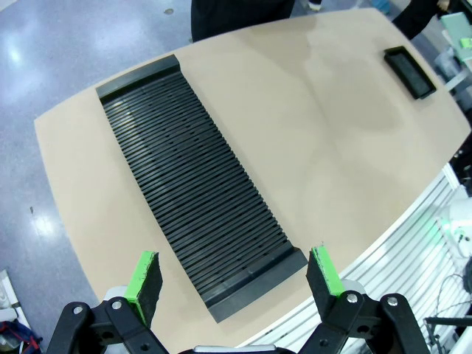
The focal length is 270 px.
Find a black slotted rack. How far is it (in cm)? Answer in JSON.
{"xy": [233, 250], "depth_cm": 43.1}
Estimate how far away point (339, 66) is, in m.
0.635
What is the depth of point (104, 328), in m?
0.083
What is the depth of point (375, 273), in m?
0.633
